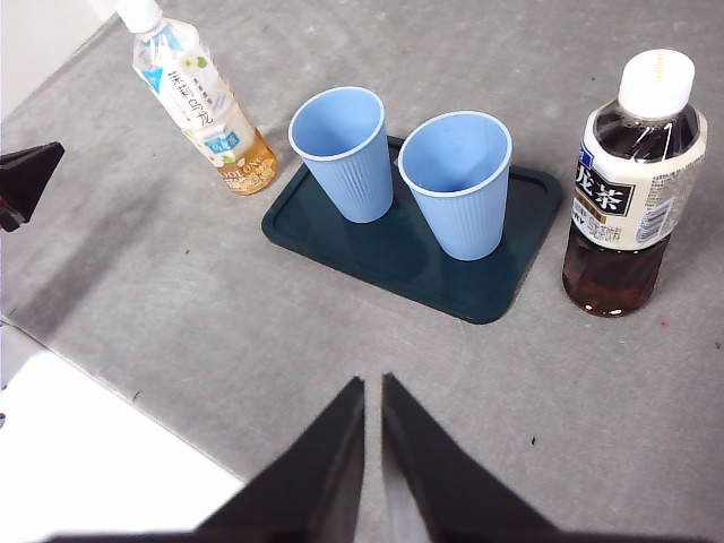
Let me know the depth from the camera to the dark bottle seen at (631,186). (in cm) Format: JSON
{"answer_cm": 26.8}
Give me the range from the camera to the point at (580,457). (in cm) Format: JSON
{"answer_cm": 35.2}
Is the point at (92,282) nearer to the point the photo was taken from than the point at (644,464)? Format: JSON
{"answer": false}
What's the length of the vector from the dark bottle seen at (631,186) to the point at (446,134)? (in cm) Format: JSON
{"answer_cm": 17.2}
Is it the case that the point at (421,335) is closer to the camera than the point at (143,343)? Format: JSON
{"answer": true}
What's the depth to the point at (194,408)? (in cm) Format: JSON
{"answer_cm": 44.5}
